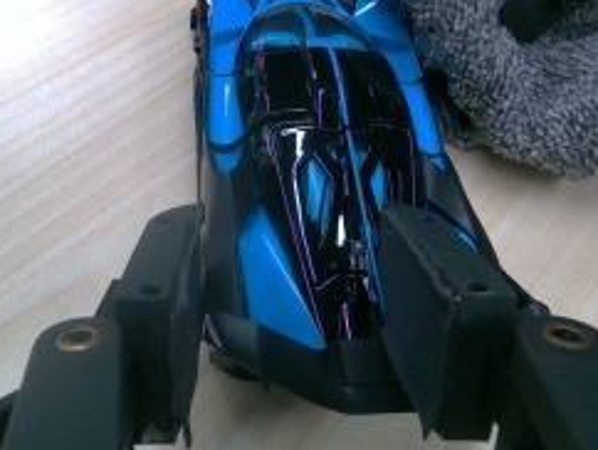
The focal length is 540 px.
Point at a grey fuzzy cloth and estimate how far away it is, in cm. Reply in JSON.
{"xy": [564, 97], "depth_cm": 15.1}
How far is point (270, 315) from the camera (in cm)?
9.2
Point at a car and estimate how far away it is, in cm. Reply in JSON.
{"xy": [317, 134], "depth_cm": 10.7}
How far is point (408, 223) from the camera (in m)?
0.09
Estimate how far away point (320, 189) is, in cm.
10.1
